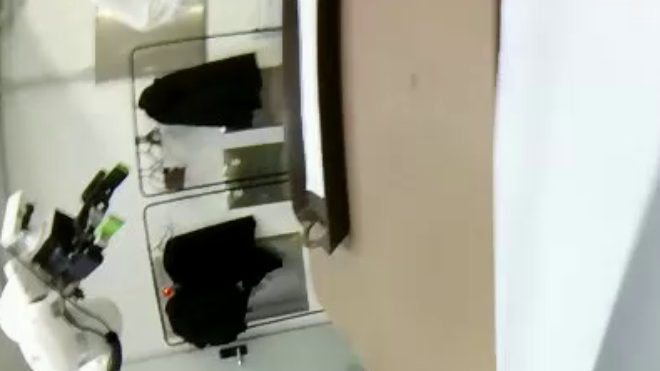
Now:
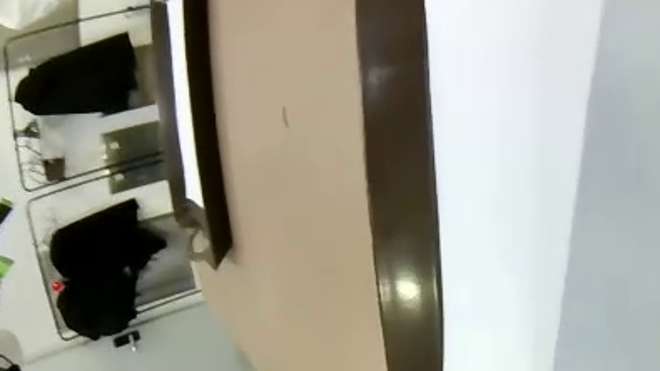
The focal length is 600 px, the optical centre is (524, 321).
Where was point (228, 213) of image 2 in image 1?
[347, 197]
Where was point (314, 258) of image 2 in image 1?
[434, 224]
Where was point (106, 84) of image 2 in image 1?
[231, 99]
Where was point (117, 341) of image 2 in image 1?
[223, 353]
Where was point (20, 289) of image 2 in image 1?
[130, 291]
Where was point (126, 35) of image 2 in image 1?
[252, 56]
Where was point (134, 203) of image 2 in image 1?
[252, 220]
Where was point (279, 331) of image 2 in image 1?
[389, 314]
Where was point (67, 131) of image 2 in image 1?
[189, 142]
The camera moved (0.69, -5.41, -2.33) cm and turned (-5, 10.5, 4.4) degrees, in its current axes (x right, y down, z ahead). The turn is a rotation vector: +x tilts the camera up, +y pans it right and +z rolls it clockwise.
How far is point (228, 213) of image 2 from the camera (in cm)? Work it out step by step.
Match in image 1: (347, 197)
Lens distortion: too large to triangulate
Depth by eye: about 63.4 cm
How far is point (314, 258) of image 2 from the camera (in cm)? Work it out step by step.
Match in image 1: (434, 224)
Lens distortion: too large to triangulate
Depth by eye: about 44.7 cm
